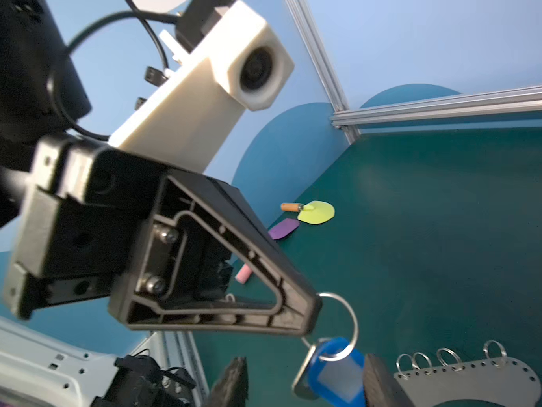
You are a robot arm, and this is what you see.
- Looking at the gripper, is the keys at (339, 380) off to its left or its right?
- right
